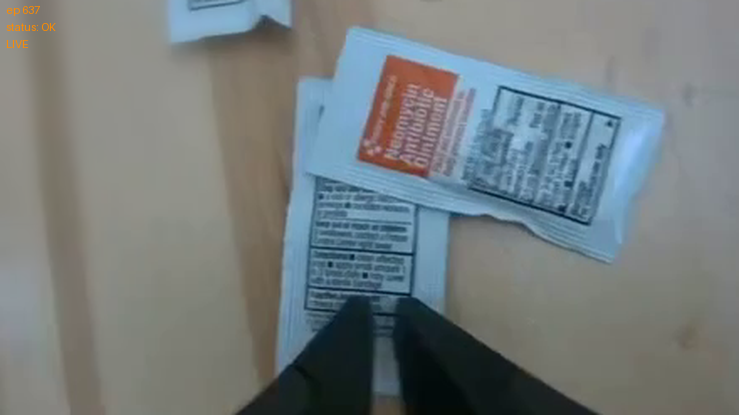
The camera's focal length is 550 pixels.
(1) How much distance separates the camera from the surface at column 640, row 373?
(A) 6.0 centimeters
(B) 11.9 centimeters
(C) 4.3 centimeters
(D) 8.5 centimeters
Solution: (D)
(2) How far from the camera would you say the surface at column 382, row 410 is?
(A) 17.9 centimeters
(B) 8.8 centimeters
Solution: (B)
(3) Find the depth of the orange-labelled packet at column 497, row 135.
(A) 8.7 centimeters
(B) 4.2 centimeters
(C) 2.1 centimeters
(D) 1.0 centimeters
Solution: (A)
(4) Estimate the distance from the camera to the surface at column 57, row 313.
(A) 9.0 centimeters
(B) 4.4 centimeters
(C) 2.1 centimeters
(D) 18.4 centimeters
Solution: (A)
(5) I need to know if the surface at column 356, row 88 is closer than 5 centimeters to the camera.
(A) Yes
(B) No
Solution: (B)
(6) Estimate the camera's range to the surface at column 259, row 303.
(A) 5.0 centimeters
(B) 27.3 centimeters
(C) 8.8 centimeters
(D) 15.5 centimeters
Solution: (C)
